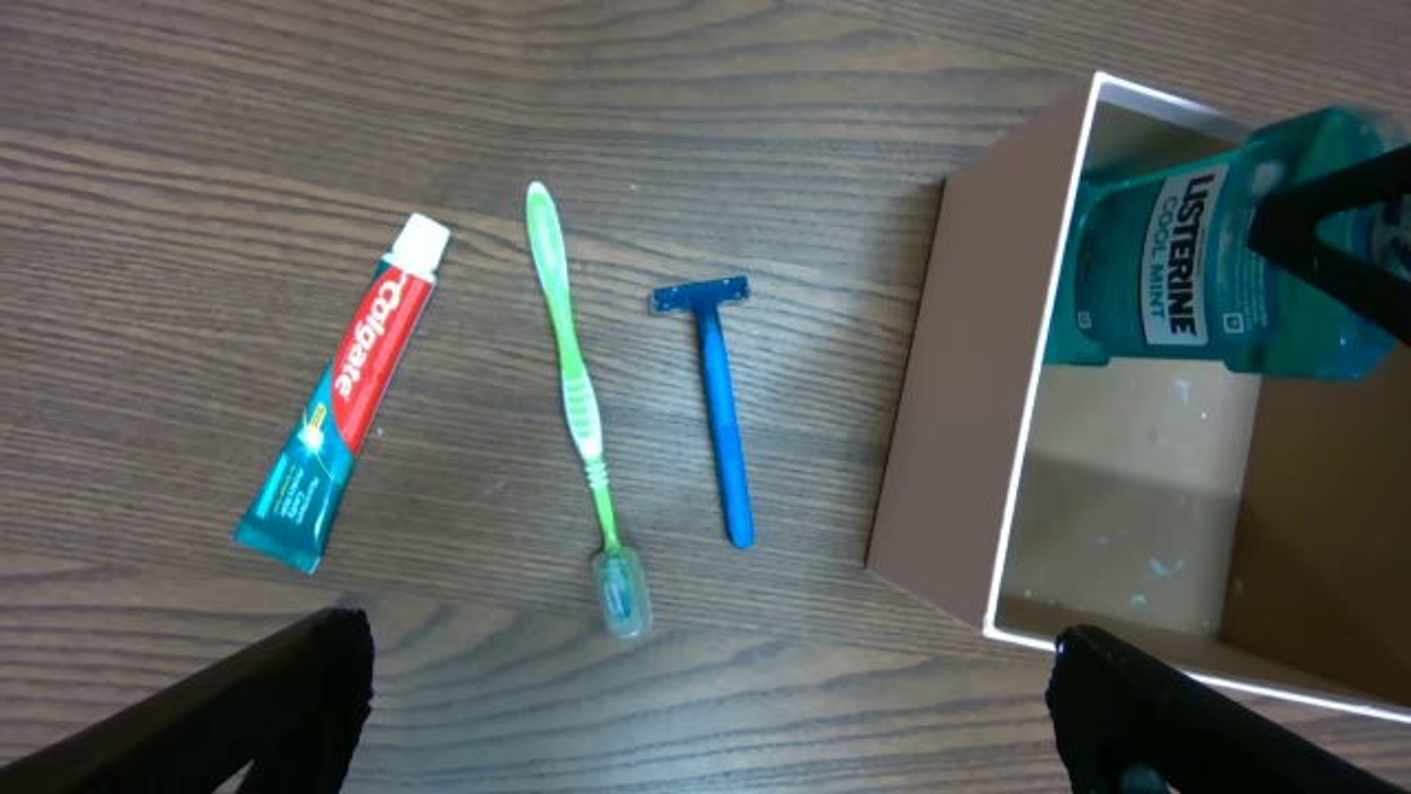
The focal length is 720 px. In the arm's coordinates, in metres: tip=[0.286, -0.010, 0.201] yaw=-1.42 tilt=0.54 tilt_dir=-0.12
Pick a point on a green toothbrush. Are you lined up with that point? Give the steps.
Green toothbrush: at (620, 574)
Going straight down, the gripper lands at: (625, 506)
Error right in the image ≈ -0.003 m
Error up in the image ≈ -0.024 m
Image right, in the arm's axes = (cos(yaw), sin(yaw)) = (cos(-1.42), sin(-1.42)) = (0.150, -0.989)
Image up, in the arm's axes = (-sin(yaw), cos(yaw)) = (0.989, 0.150)
Move = error right × image right + error up × image up = -0.003 × (0.150, -0.989) + (-0.024) × (0.989, 0.150) = (-0.024, -0.001) m
New position = tip + move = (0.286, -0.010) + (-0.024, -0.001) = (0.262, -0.011) m
Distance to move = √((-0.024)² + (-0.001)²) = 0.024 m
Lined up (within 0.02 m)? 0.024 ≥ 0.02, so no
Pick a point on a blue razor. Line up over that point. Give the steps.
Blue razor: at (702, 296)
Going straight down, the gripper lands at: (625, 506)
Error right in the image ≈ 0.030 m
Error up in the image ≈ 0.089 m
Image right, in the arm's axes = (cos(yaw), sin(yaw)) = (cos(-1.42), sin(-1.42)) = (0.150, -0.989)
Image up, in the arm's axes = (-sin(yaw), cos(yaw)) = (0.989, 0.150)
Move = error right × image right + error up × image up = 0.030 × (0.150, -0.989) + 0.089 × (0.989, 0.150) = (0.093, -0.016) m
New position = tip + move = (0.286, -0.010) + (0.093, -0.016) = (0.379, -0.026) m
Distance to move = √(0.093² + (-0.016)²) = 0.094 m
Lined up to begin with (within 0.02 m)? 0.094 ≥ 0.02, so no
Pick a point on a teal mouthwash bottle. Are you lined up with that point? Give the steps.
Teal mouthwash bottle: at (1173, 294)
Going straight down, the gripper lands at: (625, 506)
Error right in the image ≈ 0.159 m
Error up in the image ≈ 0.075 m
Image right, in the arm's axes = (cos(yaw), sin(yaw)) = (cos(-1.42), sin(-1.42)) = (0.150, -0.989)
Image up, in the arm's axes = (-sin(yaw), cos(yaw)) = (0.989, 0.150)
Move = error right × image right + error up × image up = 0.159 × (0.150, -0.989) + 0.075 × (0.989, 0.150) = (0.098, -0.146) m
New position = tip + move = (0.286, -0.010) + (0.098, -0.146) = (0.384, -0.156) m
Distance to move = √(0.098² + (-0.146)²) = 0.176 m
Lined up (within 0.02 m)? 0.176 ≥ 0.02, so no
